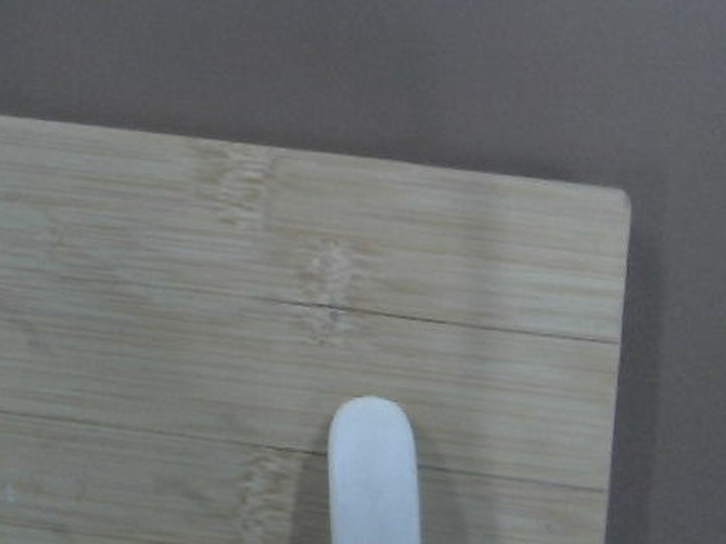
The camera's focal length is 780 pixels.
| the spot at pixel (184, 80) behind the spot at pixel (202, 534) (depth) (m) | 0.026 |
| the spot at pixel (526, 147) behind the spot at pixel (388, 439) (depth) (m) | 0.037 |
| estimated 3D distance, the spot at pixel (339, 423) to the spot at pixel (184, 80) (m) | 0.091 |
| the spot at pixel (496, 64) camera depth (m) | 0.189 |
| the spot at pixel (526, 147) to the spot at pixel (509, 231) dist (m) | 0.029 |
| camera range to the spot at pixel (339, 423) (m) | 0.154 |
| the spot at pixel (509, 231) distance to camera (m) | 0.169 |
